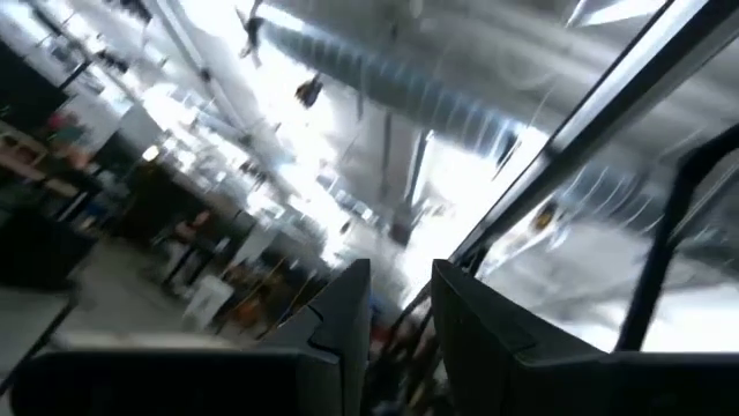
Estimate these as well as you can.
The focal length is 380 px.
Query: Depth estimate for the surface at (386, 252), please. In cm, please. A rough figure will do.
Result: 515
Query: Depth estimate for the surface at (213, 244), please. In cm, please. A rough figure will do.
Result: 485
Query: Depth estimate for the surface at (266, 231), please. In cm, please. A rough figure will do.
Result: 501
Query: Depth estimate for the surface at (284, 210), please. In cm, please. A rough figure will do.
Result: 507
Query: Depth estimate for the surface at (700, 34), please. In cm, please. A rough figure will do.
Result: 90
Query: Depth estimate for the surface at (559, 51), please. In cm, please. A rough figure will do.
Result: 188
